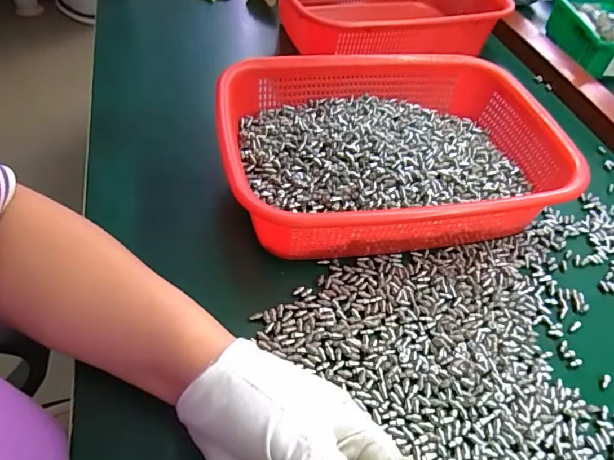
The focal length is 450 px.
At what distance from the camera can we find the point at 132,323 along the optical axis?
0.254 meters

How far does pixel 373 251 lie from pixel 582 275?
0.595ft

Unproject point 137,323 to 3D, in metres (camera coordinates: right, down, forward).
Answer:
(-0.094, 0.052, 0.252)

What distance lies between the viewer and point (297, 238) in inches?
12.80

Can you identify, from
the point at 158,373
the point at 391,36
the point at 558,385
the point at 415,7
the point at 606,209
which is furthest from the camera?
the point at 415,7

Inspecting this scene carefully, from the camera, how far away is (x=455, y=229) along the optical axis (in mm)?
350

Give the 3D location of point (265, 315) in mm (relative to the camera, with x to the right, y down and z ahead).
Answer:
(-30, 62, 322)

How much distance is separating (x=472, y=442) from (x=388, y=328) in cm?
8.9

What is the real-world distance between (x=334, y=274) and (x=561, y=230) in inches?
8.65

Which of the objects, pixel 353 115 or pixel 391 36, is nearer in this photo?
pixel 353 115

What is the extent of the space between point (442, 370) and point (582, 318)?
134mm

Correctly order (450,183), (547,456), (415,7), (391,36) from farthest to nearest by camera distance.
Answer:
1. (415,7)
2. (391,36)
3. (450,183)
4. (547,456)

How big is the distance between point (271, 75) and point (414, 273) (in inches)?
8.78

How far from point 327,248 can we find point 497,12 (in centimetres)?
39.4

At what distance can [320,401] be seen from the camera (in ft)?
0.735

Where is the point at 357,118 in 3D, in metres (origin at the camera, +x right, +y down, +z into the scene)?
(0.047, -0.103, 0.419)

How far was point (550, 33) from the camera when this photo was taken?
2.178 feet

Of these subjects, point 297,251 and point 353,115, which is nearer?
point 297,251

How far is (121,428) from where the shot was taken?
27.7 centimetres

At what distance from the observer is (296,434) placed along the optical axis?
8.00 inches

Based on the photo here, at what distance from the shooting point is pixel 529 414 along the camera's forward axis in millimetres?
292

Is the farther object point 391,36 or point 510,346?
point 391,36

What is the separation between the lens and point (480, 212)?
0.318 meters
